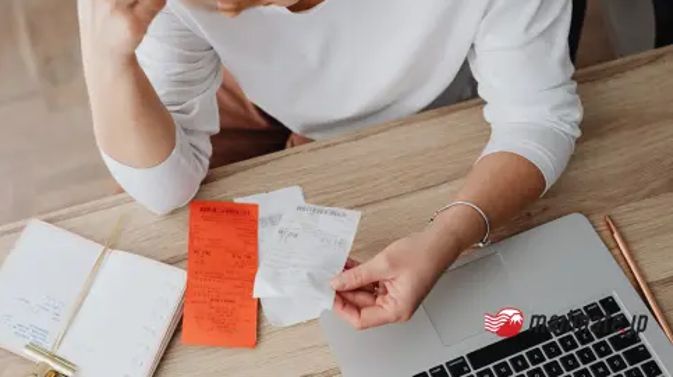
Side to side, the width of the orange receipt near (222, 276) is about 0.07 metres.
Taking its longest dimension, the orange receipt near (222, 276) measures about 0.16 metres.
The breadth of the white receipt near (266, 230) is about 0.08 metres.
